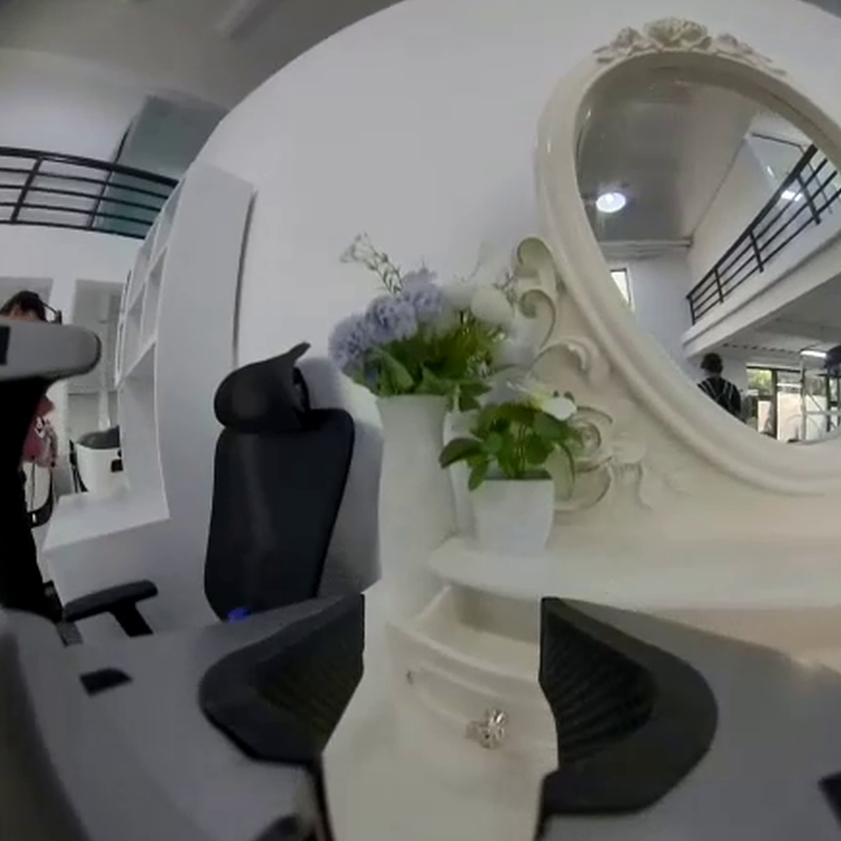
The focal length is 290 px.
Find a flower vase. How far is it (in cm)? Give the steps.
Location: (415, 488)
Endpoints: (378, 504), (454, 503)
Span in pixels = √((454 - 378)² + (504 - 503)²) = 76 px
Real span ≈ 7.9 cm
Distance from the camera = focal length × real span / span in pixels = 290 × 7.9 / 76 = 30.1 cm
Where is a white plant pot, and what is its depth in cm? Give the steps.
Location: (514, 514)
Endpoints: (475, 516), (552, 516)
Span in pixels = 552 - 475 = 77 px
Real span ≈ 6.2 cm
Distance from the camera = focal length × real span / span in pixels = 290 × 6.2 / 77 = 23.4 cm
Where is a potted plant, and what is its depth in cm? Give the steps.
Location: (510, 448)
Endpoints: (477, 539), (533, 395)
Span in pixels = √((533 - 477)² + (539 - 395)²) = 155 px
Real span ≈ 12.5 cm
Distance from the camera = focal length × real span / span in pixels = 290 × 12.5 / 155 = 23.4 cm
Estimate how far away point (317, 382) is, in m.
0.587
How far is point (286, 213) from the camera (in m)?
0.610
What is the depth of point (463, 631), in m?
0.232
